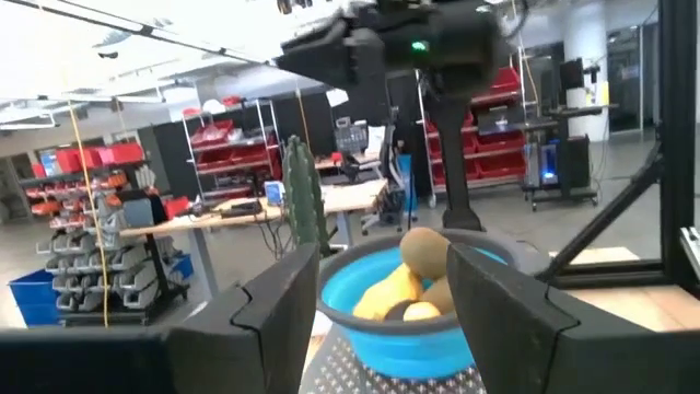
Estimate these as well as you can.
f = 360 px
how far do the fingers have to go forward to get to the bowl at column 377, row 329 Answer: ~0.118 meters.
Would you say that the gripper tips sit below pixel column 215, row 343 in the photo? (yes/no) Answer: No.
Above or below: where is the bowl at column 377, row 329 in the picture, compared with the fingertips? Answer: Below.
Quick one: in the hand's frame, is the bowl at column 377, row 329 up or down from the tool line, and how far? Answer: Down by 0.126 meters.
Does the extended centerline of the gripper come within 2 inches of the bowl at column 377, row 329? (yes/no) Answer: No.
